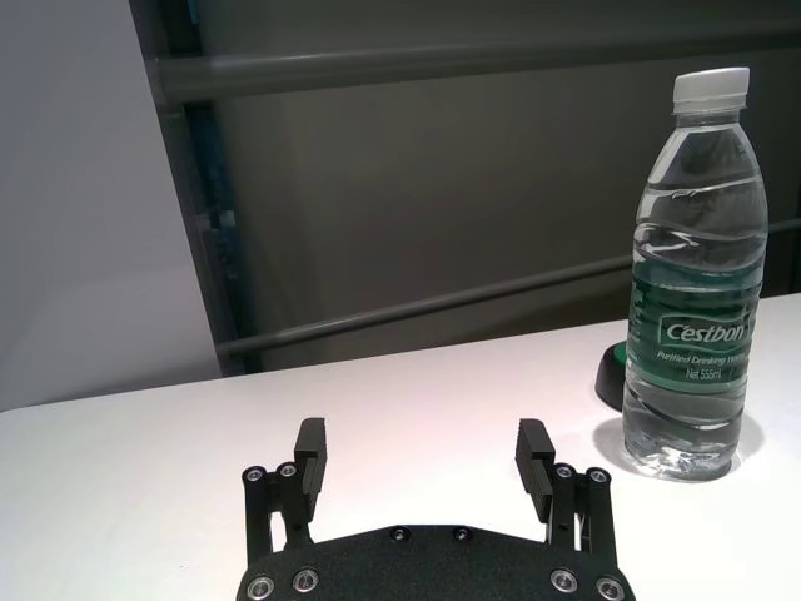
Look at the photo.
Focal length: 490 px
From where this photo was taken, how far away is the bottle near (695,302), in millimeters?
257 millimeters.
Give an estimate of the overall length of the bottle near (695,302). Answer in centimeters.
22.9 centimeters.
